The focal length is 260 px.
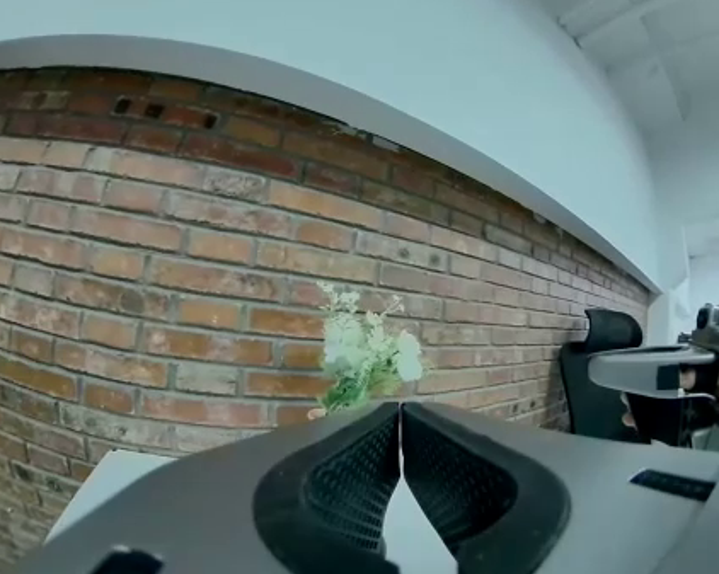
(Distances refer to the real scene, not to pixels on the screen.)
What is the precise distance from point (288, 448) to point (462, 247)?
62.5cm

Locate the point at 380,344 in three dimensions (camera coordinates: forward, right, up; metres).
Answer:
(0.373, 0.030, -0.086)

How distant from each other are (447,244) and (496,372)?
0.393 metres

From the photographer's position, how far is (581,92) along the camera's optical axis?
2.352ft

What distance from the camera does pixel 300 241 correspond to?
18.58 inches

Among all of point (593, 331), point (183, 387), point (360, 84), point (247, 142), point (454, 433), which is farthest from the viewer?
point (593, 331)

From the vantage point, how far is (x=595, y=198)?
0.674 metres

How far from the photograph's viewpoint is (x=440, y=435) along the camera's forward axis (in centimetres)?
7.0

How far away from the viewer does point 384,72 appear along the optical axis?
376 mm

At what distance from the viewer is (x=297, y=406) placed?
18.12 inches

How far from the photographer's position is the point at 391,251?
1.763ft

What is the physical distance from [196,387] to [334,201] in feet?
1.384

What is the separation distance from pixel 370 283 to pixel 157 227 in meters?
0.403

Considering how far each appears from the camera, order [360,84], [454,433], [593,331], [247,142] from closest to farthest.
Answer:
[454,433] < [360,84] < [247,142] < [593,331]

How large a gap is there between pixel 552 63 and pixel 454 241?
912 millimetres

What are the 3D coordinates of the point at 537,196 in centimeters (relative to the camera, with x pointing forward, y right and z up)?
(57.6, 47.9, 24.7)

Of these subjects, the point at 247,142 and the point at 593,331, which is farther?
the point at 593,331

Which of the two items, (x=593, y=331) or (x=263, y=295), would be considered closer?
(x=263, y=295)

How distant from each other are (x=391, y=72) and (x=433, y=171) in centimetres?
25.9

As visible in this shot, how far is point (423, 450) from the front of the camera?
3.17 inches

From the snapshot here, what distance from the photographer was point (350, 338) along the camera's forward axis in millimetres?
381

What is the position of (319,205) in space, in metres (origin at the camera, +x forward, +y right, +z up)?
(0.484, -0.079, 0.157)

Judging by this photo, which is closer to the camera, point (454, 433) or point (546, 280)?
point (454, 433)
